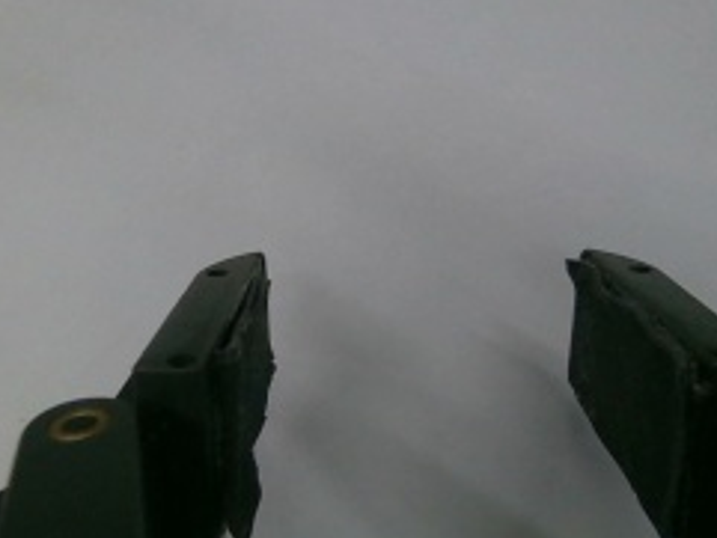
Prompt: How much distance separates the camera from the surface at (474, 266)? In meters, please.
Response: 0.127 meters

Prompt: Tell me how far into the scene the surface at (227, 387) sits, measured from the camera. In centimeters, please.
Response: 7.0 centimeters

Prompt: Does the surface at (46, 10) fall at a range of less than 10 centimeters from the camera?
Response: no

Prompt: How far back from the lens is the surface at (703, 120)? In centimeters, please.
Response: 13.8 centimeters

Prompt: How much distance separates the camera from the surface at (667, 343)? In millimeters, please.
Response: 71 millimeters

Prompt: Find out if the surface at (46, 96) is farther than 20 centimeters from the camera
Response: no

